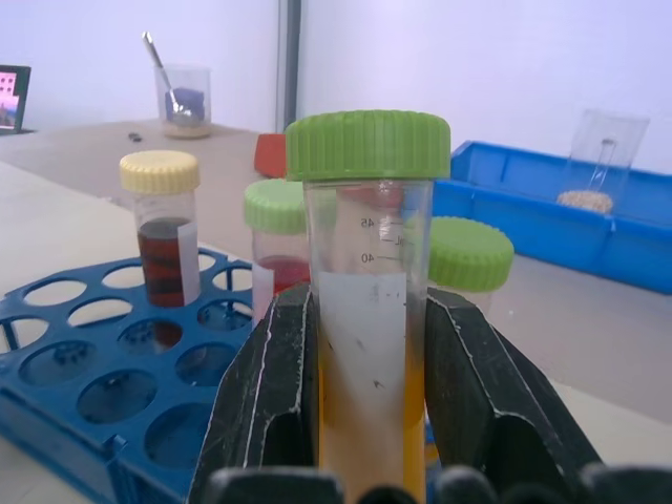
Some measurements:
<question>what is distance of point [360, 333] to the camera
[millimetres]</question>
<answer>Depth: 79 mm.</answer>
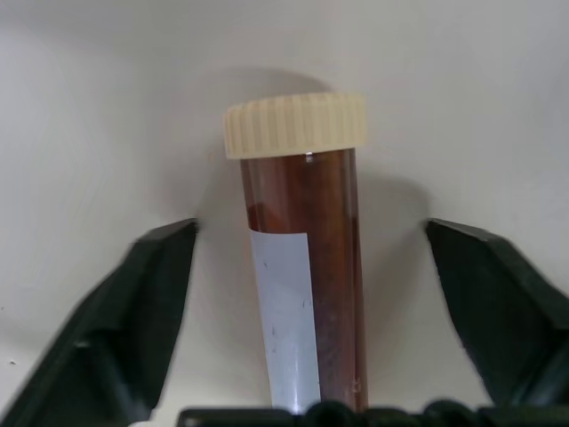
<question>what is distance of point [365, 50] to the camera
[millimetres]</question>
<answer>Depth: 91 mm.</answer>
